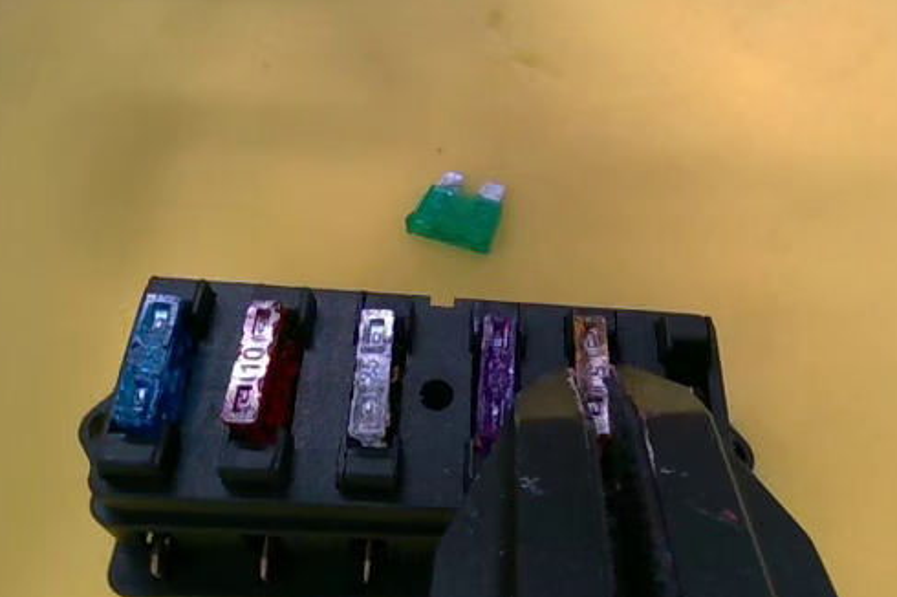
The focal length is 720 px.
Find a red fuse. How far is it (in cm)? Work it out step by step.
Location: (262, 385)
Edge pixels: (249, 443), (282, 308)
Span in the image = sqrt((282 - 249)**2 + (443 - 308)**2) = 139 px
Real span ~ 2.1 cm
Distance = focal length * real span / span in the image = 720 * 2.1 / 139 = 10.9 cm
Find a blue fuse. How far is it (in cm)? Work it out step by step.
Location: (149, 396)
Edge pixels: (139, 436), (174, 297)
Span in the image = sqrt((174 - 139)**2 + (436 - 297)**2) = 143 px
Real span ~ 2.1 cm
Distance = focal length * real span / span in the image = 720 * 2.1 / 143 = 10.6 cm
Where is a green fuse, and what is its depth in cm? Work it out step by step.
Location: (453, 217)
Edge pixels: (423, 199), (499, 220)
Span in the image = sqrt((499 - 423)**2 + (220 - 199)**2) = 79 px
Real span ~ 1.7 cm
Distance = focal length * real span / span in the image = 720 * 1.7 / 79 = 15.5 cm
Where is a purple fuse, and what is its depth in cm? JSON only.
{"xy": [498, 332], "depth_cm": 11.6}
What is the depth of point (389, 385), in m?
0.107
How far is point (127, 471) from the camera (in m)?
0.096
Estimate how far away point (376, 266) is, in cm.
14.8
